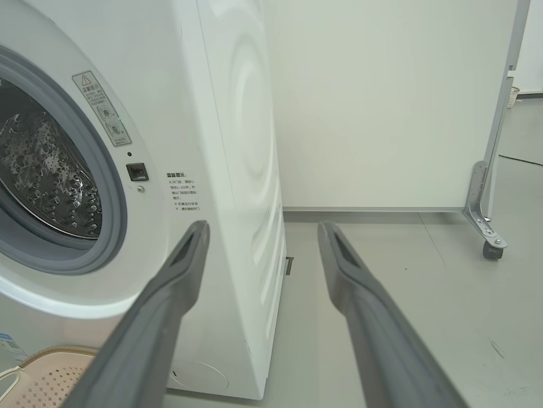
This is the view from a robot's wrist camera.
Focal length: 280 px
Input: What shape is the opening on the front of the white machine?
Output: The opening is round.
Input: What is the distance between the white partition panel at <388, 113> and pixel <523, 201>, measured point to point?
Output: about 27.7in
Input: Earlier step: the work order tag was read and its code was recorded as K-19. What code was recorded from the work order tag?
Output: K-19
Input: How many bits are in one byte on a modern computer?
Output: Eight bits
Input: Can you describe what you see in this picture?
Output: Your two grey gripper fingers reach toward a white front-loading washing machine with its drum open on the left, with a peach-coloured basket at the lower left and a white panel on a wheeled stand behind.
